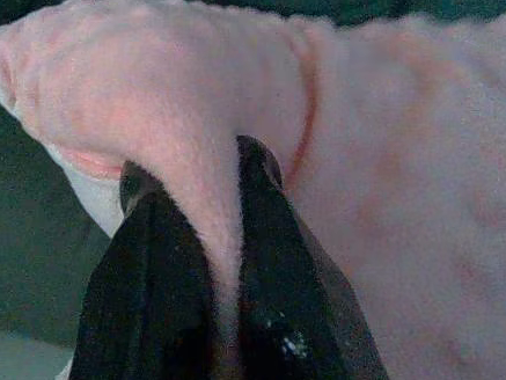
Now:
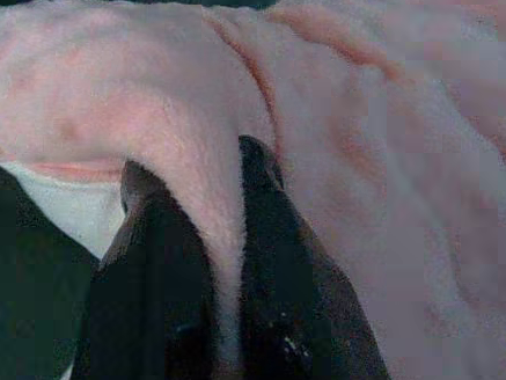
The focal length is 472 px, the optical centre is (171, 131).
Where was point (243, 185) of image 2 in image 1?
on the gripper
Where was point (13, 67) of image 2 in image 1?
moved
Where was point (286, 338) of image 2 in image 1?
on the gripper
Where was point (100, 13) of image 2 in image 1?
moved
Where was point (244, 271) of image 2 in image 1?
on the gripper
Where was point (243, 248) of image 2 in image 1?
on the gripper
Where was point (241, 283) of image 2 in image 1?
on the gripper
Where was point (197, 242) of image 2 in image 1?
on the gripper
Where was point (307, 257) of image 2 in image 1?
on the gripper
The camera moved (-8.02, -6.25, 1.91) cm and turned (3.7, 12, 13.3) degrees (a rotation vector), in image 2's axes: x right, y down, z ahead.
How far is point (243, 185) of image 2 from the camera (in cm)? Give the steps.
Match in image 1: it moves with the camera, so can't triangulate
Depth by eye ≈ 7.0 cm
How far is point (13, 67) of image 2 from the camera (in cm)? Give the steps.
Match in image 1: it moved, so can't triangulate
Depth by eye ≈ 12.9 cm
